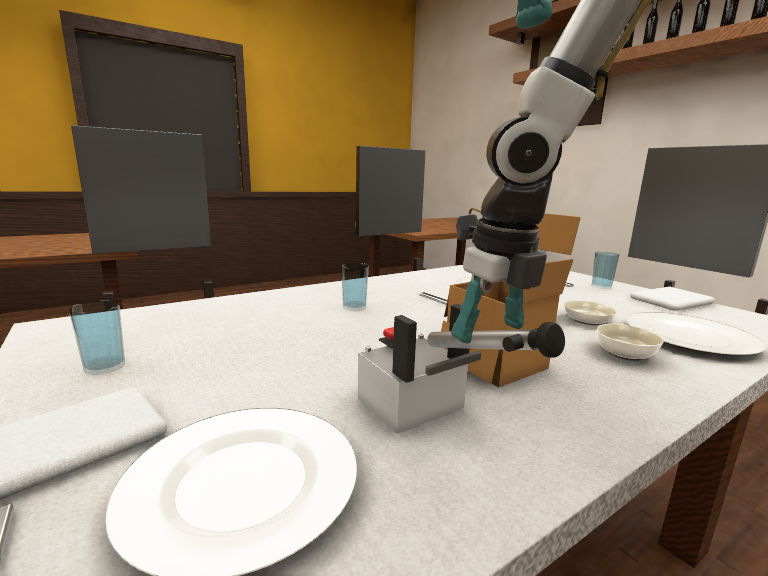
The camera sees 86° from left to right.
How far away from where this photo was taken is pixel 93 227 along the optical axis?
1.511m

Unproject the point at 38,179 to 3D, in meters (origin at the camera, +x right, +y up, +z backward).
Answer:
(-2.659, 0.835, -3.146)

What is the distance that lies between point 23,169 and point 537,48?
4.145 meters

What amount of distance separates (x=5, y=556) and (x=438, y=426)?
479mm

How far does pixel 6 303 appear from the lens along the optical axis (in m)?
3.101

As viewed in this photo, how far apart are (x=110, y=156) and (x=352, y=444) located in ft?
4.945

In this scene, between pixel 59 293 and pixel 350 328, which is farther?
pixel 59 293

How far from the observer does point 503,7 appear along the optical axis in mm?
3615

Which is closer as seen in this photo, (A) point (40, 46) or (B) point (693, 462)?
(B) point (693, 462)

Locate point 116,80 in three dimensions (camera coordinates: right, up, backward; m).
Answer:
(-2.094, 1.625, -3.200)

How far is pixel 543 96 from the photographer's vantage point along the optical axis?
1.203ft

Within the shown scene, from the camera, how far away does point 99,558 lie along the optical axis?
377 mm

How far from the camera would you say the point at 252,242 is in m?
4.018

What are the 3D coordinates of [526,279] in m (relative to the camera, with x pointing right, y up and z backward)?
(0.144, 0.009, -0.414)

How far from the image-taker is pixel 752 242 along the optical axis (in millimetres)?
1429

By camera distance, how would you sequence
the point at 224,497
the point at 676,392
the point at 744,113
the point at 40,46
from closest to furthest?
the point at 224,497 < the point at 676,392 < the point at 744,113 < the point at 40,46

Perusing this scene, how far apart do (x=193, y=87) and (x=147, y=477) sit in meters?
3.849

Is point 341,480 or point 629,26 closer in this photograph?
point 629,26

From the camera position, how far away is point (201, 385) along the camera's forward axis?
682 mm

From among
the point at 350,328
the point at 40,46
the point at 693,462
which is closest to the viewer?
the point at 350,328

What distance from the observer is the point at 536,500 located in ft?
1.506

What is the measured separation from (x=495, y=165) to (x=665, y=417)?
1.674 ft

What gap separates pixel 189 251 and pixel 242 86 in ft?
5.087
